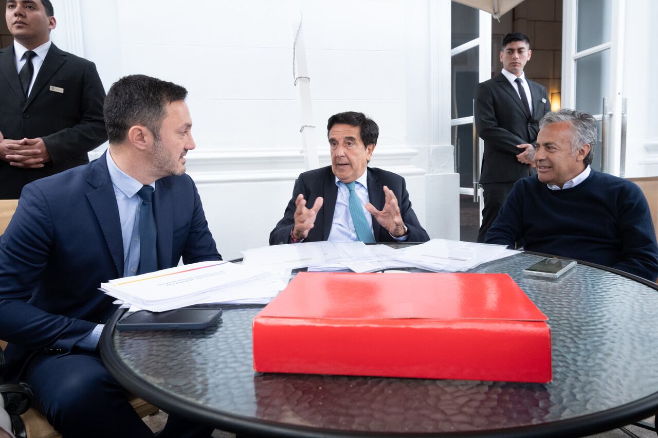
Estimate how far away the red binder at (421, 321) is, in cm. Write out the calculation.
Opposite edges: (252, 321), (551, 332)
True size across the view ≈ 39.2 cm
Size in the image = √((551 - 252)² + (332 - 321)²) = 299 px
Focal length ≈ 480 px
Depth = focal length × true size / size in the image = 480 × 39.2 / 299 = 62.9 cm
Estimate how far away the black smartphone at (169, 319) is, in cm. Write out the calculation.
Opposite edges: (117, 321), (220, 318)
True size across the view ≈ 19.5 cm
Size in the image = √((220 - 117)² + (321 - 318)²) = 103 px
Depth = focal length × true size / size in the image = 480 × 19.5 / 103 = 90.9 cm
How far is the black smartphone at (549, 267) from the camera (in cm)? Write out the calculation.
Opposite edges: (523, 271), (576, 262)
True size across the view ≈ 14.3 cm
Size in the image = √((576 - 523)² + (271 - 262)²) = 54 px
Depth = focal length × true size / size in the image = 480 × 14.3 / 54 = 127.1 cm
